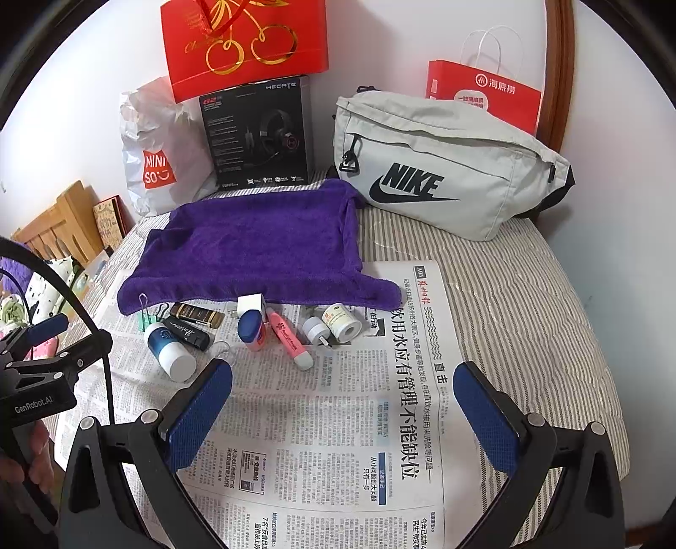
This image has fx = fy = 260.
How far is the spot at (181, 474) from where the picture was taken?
Approximately 0.162m.
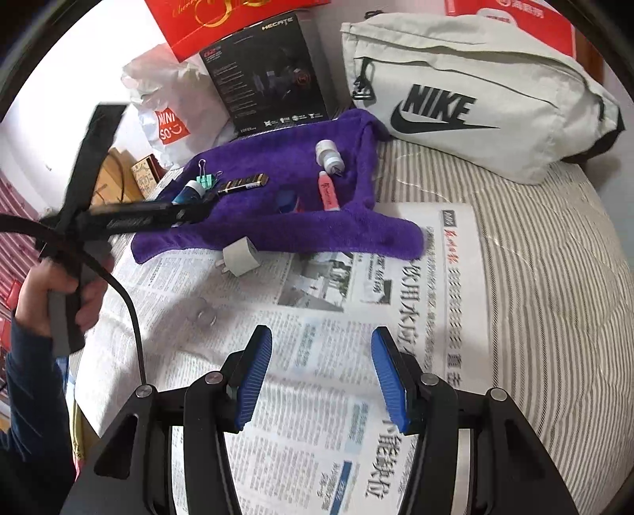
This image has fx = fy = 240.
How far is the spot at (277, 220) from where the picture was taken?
Approximately 0.218m.
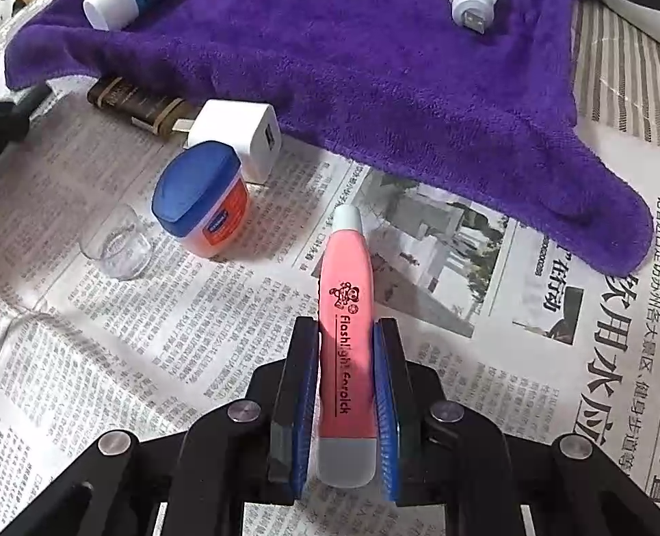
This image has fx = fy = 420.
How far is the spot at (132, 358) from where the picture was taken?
Approximately 0.138m.
